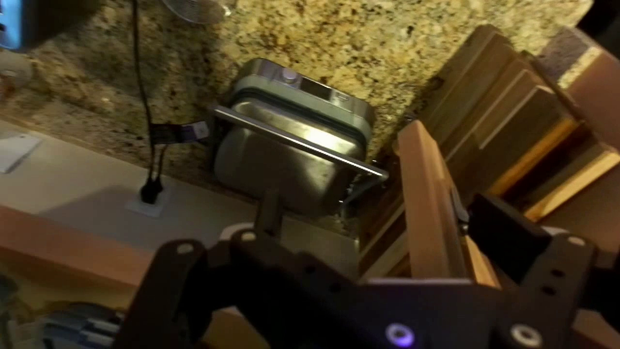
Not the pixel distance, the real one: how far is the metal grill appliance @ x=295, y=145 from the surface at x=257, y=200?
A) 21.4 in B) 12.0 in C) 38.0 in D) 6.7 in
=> B)
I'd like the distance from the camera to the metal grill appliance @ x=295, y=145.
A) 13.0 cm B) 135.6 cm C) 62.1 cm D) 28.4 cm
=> C)
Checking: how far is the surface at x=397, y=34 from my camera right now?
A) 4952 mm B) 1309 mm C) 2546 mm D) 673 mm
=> D)
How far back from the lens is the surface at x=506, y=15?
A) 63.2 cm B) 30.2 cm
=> A)
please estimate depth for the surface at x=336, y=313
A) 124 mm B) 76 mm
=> B)
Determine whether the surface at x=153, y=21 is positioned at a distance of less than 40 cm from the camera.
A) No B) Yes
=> A)
